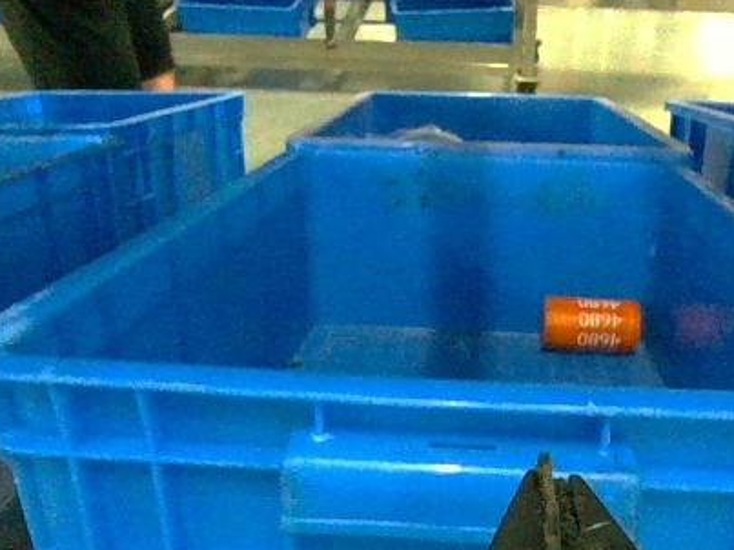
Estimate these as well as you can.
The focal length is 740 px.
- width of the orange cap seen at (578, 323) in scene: 4.1 cm
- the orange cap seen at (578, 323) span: 7.9 cm
